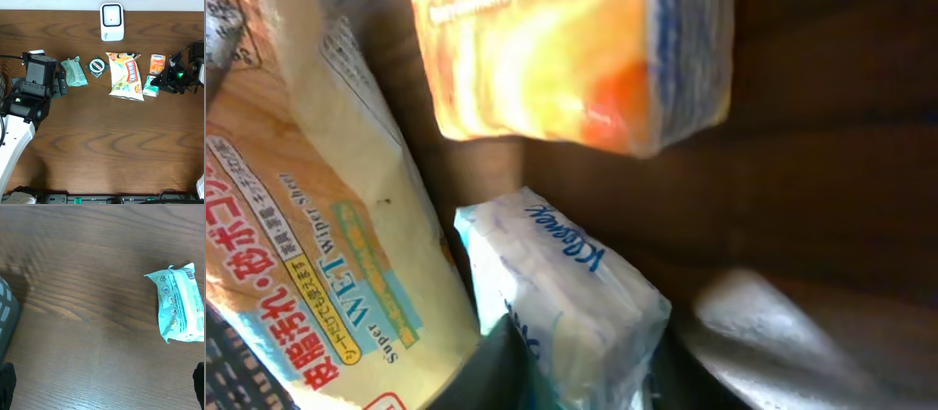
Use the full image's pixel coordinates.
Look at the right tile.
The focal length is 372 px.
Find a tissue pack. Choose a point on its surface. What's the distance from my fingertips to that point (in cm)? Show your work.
Where the fingertips would meet: pixel (567, 338), depth ≈ 9.5 cm
Tissue pack: pixel (562, 302), depth ≈ 7.5 cm
Forward = object depth - fingertip depth = 7.5 - 9.5 = -2.0 cm
Right of the fingertips ≈ -0.1 cm
Down from the fingertips ≈ -1.5 cm
Distance = √(forward² + right² + down²) = √((-2.0)² + (-0.1)² + (-1.5)²) = 2.5 cm
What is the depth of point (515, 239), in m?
0.09
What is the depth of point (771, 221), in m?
0.07
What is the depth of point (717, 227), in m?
0.07
